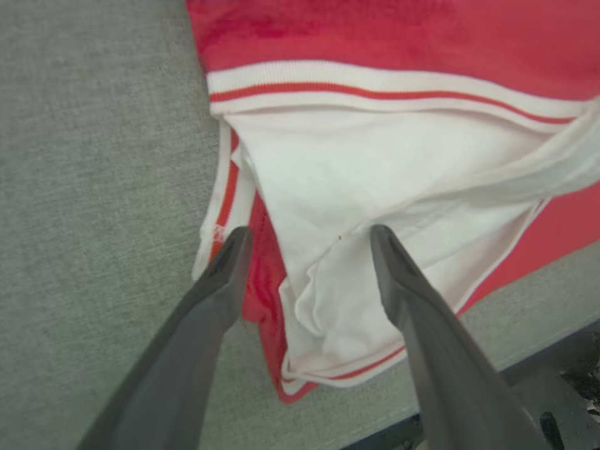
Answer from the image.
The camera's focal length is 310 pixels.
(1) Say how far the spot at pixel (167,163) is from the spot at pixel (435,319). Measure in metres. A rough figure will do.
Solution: 0.10 metres.
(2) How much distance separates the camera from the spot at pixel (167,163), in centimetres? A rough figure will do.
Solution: 11 centimetres.
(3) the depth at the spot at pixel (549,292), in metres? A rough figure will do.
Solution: 0.16 metres.
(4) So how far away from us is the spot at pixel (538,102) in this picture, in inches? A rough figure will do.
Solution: 6 inches.
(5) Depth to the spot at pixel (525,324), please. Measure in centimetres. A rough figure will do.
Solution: 16 centimetres.
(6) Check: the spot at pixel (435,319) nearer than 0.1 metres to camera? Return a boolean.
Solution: True
